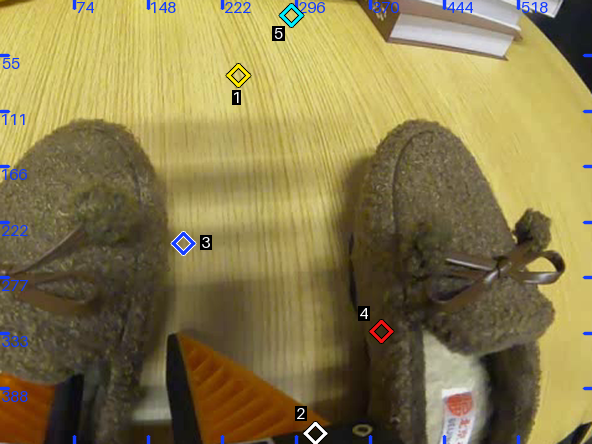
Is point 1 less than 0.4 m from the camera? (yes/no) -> yes
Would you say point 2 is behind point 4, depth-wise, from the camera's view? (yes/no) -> no
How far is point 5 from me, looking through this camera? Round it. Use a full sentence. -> Point 5 appears at a camera distance of 0.31 m.
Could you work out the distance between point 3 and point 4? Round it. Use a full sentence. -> The real-world distance between point 3 and point 4 is approximately 0.11 m.
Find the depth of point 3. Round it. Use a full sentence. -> The estimated depth of point 3 from the camera is 0.20 m.
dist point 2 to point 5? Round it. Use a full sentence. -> Point 2 and point 5 sit about 0.34 m from each other.
